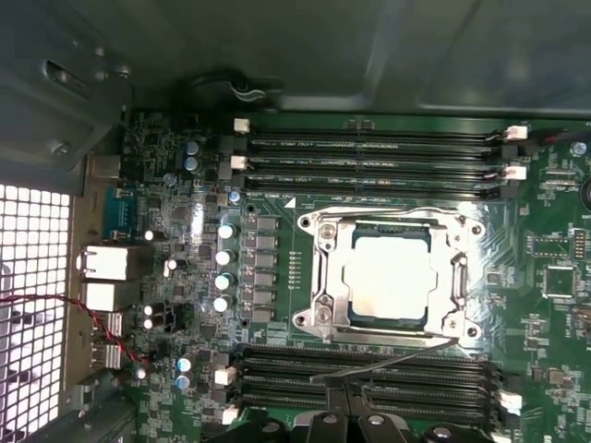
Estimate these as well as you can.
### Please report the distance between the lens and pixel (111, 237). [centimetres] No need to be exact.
21 cm

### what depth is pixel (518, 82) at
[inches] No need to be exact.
6 in

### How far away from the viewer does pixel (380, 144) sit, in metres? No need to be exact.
0.20 m

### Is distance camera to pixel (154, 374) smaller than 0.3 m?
yes

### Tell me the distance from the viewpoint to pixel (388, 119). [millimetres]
205 mm

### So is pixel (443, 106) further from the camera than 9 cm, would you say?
yes

